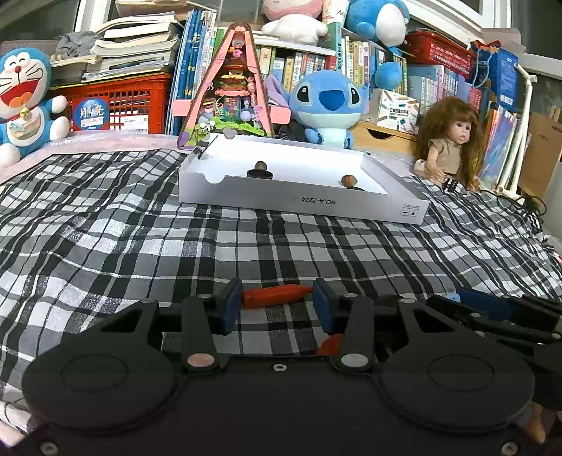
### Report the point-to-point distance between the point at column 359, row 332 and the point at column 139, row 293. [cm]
14.0 centimetres

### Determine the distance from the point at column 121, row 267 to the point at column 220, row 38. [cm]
51.1 centimetres

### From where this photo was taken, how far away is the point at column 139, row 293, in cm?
15.0 centimetres

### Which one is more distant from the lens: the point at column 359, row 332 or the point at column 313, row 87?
The point at column 313, row 87

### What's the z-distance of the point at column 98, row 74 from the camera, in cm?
38.5 centimetres

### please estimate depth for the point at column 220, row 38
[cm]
45.0 centimetres

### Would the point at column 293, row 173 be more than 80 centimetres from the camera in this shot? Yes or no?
No

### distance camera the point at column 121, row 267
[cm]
16.4 centimetres

